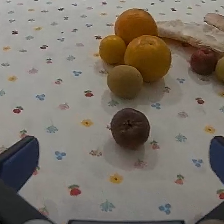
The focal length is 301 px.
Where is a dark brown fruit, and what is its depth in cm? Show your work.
Position in the image: (130, 127)
Edges: (115, 114), (144, 143)
Apparent span = √((144 − 115)² + (143 − 114)²) = 41 px
Real span ≈ 2.7 cm
Distance = focal length × real span / apparent span = 301 × 2.7 / 41 = 19.8 cm
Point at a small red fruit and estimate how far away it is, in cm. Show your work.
Position in the image: (202, 61)
Edges: (190, 56), (215, 66)
Apparent span = √((215 − 190)² + (66 − 56)²) = 27 px
Real span ≈ 2.5 cm
Distance = focal length × real span / apparent span = 301 × 2.5 / 27 = 27.9 cm
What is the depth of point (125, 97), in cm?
23.6
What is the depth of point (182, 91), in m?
0.253
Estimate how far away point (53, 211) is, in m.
0.154
